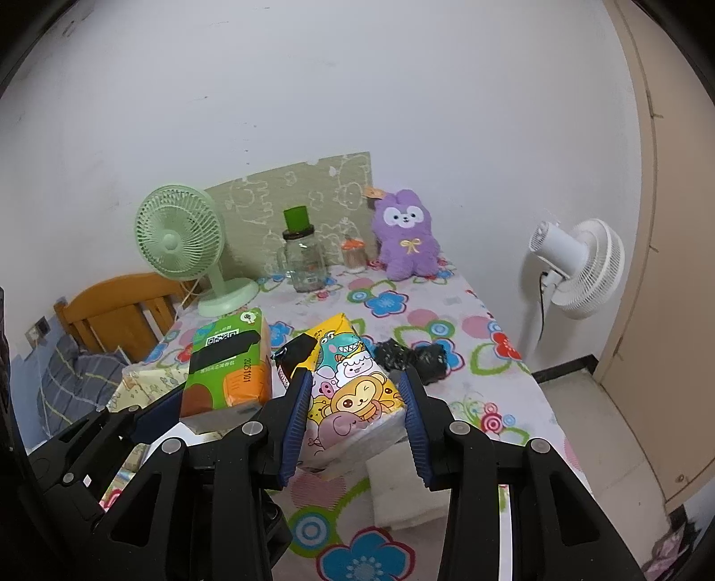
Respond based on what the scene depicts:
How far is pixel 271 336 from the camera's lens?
0.493 metres

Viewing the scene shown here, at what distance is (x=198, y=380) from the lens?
0.131m

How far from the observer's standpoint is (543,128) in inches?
20.68

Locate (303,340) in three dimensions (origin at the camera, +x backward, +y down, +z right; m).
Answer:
(-0.141, 0.018, -0.027)

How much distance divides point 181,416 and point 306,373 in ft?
0.257

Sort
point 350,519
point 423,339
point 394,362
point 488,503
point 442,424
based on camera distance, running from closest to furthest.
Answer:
point 488,503
point 442,424
point 350,519
point 394,362
point 423,339

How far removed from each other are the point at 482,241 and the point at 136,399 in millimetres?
861

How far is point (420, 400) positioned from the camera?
0.308ft

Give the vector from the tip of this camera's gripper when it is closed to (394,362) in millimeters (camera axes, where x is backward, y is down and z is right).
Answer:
(-227, 38, 51)

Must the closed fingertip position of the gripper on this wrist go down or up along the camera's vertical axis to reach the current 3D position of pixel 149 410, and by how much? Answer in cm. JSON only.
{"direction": "down", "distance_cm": 1.9}

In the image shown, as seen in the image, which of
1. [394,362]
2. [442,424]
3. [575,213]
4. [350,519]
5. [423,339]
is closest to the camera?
[442,424]

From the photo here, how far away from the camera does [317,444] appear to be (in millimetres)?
104

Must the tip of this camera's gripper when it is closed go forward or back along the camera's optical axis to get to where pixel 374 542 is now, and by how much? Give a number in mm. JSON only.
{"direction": "forward", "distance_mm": 51}

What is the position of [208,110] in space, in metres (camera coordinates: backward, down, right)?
(-0.502, -0.505, -0.379)

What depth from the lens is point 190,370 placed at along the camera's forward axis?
0.450 ft

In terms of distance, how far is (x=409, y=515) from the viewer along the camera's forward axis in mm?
195

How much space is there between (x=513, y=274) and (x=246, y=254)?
31.73 inches

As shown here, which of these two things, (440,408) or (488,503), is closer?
(488,503)

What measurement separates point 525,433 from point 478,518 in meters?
0.276

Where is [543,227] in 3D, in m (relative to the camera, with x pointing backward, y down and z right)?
(-0.566, -0.201, 0.482)

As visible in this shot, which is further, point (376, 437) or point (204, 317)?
point (204, 317)

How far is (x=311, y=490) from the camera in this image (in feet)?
0.777

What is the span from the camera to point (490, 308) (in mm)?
826

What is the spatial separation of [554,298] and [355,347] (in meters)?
0.736

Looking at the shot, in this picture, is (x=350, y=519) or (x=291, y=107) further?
(x=291, y=107)

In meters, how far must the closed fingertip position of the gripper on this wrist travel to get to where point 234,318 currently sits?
0.089

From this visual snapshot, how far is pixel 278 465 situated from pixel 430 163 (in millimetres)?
708
